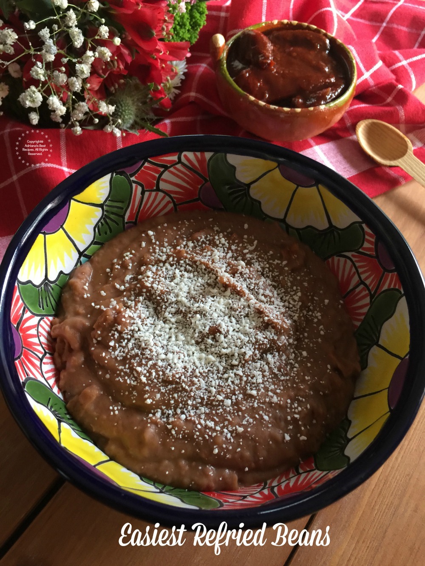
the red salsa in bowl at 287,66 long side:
9.6 centimeters
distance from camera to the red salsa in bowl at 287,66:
57.5 centimeters
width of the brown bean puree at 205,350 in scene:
18.5 centimeters
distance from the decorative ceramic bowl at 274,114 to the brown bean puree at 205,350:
19.1 centimeters
